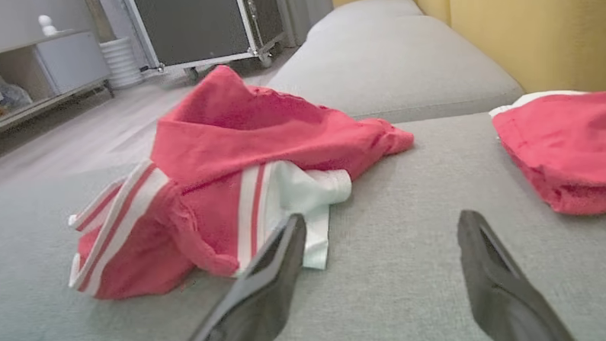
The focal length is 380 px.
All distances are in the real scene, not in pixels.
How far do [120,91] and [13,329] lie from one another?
3.284m

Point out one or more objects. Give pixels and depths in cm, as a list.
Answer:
- garment (232,180): 25.7 cm

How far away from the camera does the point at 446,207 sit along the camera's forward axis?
27.2 cm

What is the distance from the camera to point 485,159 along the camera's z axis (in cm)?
32.3

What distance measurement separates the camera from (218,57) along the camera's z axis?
2753 millimetres

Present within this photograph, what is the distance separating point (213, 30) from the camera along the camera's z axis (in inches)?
105.73

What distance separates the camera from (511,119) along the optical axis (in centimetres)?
31.3

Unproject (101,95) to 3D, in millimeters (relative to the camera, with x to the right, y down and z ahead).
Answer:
(-1530, -570, 3267)

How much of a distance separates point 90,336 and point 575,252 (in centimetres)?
30.7

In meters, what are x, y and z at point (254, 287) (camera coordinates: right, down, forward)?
(-0.011, 0.026, 0.086)

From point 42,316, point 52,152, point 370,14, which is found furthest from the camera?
point 52,152

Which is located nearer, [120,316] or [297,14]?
[120,316]

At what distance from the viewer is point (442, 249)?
9.24 inches

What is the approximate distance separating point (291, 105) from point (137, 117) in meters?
2.301

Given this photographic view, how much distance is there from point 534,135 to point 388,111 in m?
0.365

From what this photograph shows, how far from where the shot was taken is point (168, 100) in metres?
2.628

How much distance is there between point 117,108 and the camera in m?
2.716

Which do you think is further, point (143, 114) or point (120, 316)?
point (143, 114)
